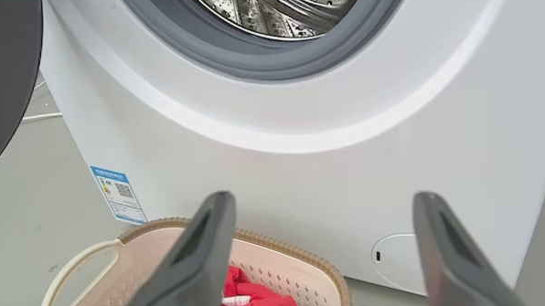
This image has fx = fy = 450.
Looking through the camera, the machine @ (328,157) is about 49cm away.
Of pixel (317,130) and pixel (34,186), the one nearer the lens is pixel (317,130).
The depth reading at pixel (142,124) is 59cm.
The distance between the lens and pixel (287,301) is 49cm.
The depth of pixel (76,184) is 93cm.
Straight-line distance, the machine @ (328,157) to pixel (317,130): 3cm.
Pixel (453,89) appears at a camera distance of 38cm.
